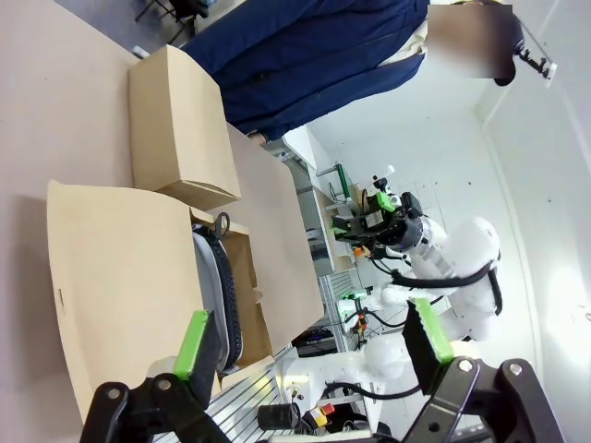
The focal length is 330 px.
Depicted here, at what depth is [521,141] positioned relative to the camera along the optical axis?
9.201 feet

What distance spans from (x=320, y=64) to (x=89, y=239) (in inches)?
25.20

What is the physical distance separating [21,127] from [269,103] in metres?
0.61

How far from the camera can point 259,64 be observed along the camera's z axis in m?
0.71

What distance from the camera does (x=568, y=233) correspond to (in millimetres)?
2307

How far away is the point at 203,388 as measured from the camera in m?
0.10

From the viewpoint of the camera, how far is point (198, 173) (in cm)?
46.5

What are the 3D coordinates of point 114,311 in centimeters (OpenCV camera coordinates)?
(-16.9, 7.9, 27.4)

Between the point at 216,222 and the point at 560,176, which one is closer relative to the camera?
the point at 216,222

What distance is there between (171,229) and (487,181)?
150.29 inches

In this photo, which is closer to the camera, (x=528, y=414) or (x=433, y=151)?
(x=528, y=414)

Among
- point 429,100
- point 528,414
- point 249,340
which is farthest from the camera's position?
point 429,100

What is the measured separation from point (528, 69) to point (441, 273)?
297.5 cm

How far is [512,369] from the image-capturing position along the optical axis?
0.08m

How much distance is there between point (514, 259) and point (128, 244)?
150.18 inches

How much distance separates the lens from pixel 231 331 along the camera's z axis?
0.44 meters

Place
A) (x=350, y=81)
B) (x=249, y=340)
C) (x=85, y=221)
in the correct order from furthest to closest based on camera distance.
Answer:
(x=350, y=81) → (x=249, y=340) → (x=85, y=221)

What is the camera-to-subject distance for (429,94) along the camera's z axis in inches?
125.37

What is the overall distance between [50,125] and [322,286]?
1908 millimetres

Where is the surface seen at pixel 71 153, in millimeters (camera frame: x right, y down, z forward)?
(-278, -90, 345)

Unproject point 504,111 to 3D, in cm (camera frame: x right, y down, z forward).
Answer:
(224.4, -123.6, 295.8)

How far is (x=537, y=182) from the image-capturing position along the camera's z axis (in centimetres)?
267.2

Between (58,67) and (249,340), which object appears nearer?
(58,67)
